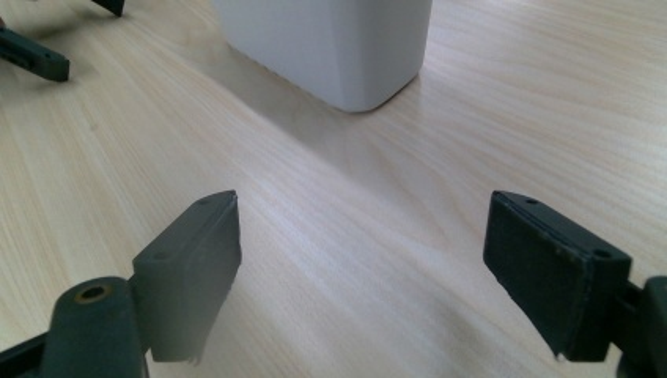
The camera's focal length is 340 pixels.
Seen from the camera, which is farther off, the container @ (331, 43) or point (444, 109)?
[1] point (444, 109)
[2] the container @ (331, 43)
[1]

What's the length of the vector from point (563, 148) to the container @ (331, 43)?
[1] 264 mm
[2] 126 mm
[2]

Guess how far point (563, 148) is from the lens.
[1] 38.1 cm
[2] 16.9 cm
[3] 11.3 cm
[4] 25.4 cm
[2]

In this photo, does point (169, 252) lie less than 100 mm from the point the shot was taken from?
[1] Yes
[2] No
[1]

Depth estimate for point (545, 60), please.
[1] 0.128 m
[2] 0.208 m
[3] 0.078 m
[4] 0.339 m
[2]

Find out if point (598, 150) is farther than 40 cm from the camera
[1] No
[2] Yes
[1]

